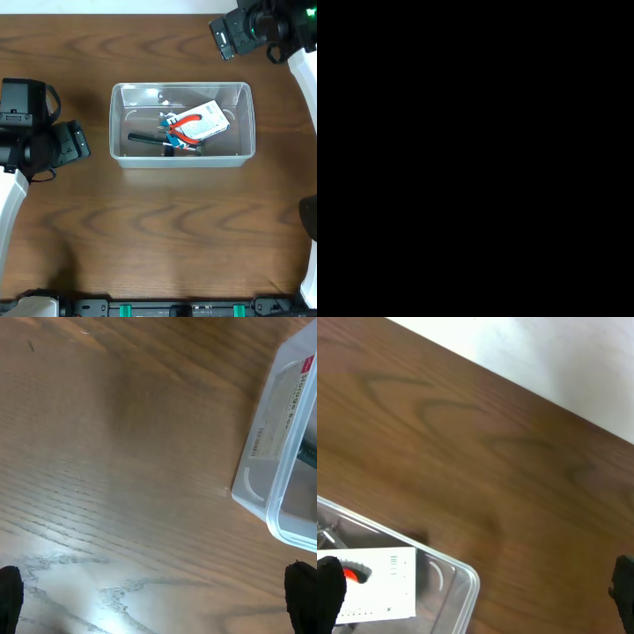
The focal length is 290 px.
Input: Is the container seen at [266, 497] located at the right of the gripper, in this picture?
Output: yes
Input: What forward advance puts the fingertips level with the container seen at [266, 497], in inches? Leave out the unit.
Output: 3.9
